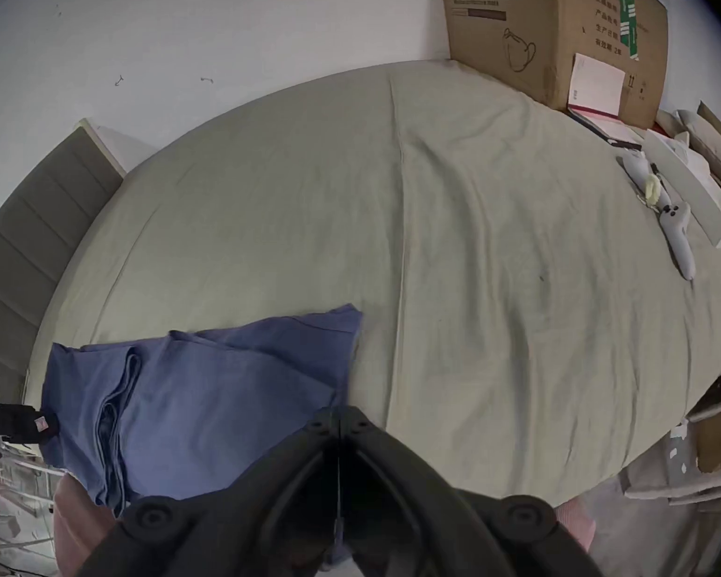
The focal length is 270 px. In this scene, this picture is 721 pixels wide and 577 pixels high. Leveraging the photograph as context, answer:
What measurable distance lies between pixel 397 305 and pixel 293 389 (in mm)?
104

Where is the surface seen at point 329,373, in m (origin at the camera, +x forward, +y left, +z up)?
(0.182, 0.021, -0.061)

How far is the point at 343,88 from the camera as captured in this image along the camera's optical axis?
592 millimetres

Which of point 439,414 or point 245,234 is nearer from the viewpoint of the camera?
point 439,414

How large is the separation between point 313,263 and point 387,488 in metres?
0.217

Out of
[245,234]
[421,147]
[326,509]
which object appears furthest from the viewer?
[421,147]

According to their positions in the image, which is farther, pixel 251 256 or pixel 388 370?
pixel 251 256

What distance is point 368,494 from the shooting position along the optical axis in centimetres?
6.8

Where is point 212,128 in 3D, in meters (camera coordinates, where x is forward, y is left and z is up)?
(0.682, 0.472, 0.538)

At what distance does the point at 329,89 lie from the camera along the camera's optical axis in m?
0.612

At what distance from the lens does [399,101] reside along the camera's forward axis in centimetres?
46.5

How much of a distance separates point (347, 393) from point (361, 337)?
4.4cm

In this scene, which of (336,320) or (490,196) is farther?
(490,196)

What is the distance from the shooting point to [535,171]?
284 millimetres

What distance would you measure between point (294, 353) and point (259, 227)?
18.2cm

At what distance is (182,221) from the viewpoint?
1.203 feet

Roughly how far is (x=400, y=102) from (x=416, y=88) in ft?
0.368

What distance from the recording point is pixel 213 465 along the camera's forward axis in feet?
0.483

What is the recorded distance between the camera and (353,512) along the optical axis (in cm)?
7.4

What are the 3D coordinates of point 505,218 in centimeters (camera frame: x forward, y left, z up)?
(24.6, -15.2, 7.3)

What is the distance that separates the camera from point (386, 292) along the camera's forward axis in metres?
0.221

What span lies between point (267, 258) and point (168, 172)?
1.882ft

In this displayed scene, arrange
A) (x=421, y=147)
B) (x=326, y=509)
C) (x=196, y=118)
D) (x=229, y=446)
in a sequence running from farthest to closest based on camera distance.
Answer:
(x=196, y=118) → (x=421, y=147) → (x=229, y=446) → (x=326, y=509)
